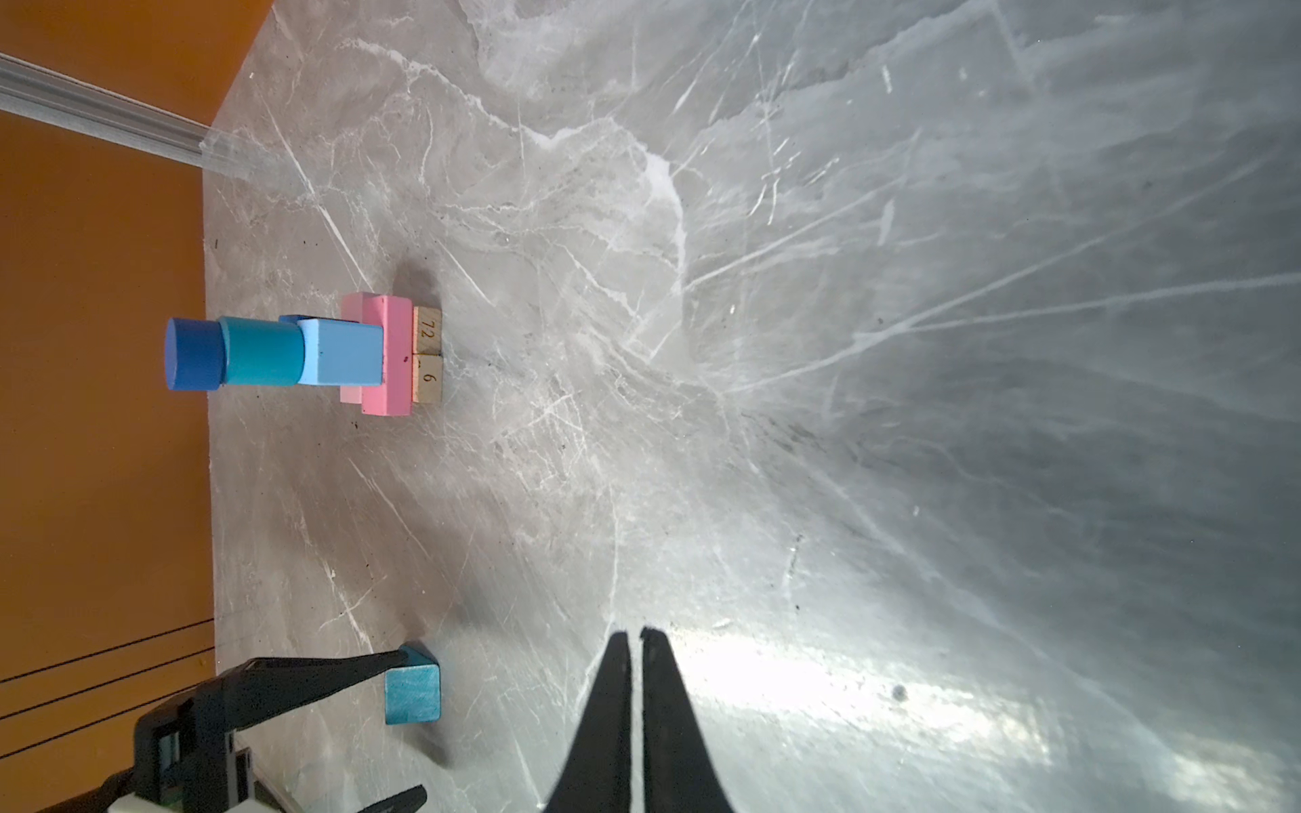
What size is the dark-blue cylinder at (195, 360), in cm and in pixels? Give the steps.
Real size: about 2.9 cm
Edges: (195, 320), (195, 391)
Size in pixels = 391 - 320 = 71 px
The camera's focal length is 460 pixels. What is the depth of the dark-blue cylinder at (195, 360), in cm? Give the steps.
Depth = focal length * real size / size in pixels = 460 * 2.9 / 71 = 18.8 cm
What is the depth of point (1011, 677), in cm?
11.0
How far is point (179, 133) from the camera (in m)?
0.625
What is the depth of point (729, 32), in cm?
15.5
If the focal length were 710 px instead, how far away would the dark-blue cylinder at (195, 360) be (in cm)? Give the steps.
Depth = focal length * real size / size in pixels = 710 * 2.9 / 71 = 29.0 cm
